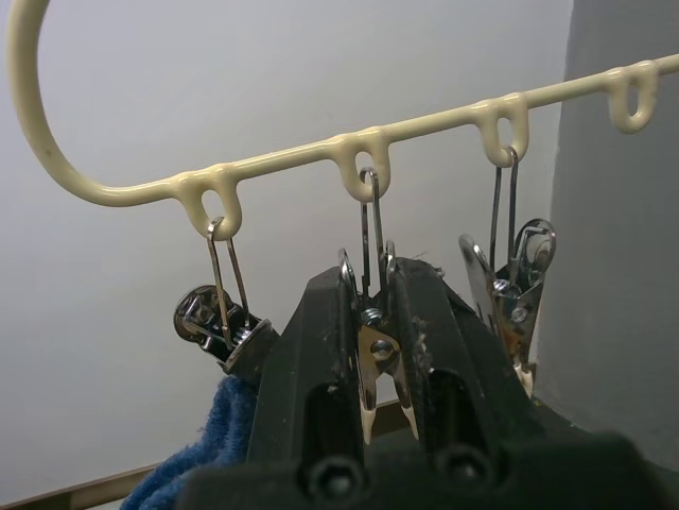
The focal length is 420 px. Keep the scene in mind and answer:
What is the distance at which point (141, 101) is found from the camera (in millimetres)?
674

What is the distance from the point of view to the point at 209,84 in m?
0.690

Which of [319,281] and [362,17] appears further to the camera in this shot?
[362,17]

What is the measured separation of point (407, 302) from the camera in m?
0.079

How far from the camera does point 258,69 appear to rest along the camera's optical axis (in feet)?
2.284

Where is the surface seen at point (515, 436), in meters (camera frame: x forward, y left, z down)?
(0.060, -0.025, 0.026)

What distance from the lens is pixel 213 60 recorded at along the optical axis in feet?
2.237

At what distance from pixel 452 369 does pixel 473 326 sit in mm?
13

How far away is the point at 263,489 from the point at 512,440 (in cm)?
3.4

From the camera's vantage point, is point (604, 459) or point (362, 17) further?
point (362, 17)

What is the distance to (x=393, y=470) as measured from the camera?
52 mm

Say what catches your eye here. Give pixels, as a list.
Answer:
- metal clip (370, 368)
- blue sock (196, 456)

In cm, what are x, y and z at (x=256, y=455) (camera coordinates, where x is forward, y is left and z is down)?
(6.1, 1.3, 3.0)

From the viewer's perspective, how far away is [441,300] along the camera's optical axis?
0.079 m

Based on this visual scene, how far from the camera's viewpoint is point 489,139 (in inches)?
6.38

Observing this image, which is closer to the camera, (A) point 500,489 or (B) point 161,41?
(A) point 500,489

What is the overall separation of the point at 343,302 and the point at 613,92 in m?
0.112

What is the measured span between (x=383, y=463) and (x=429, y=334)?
2.4 centimetres
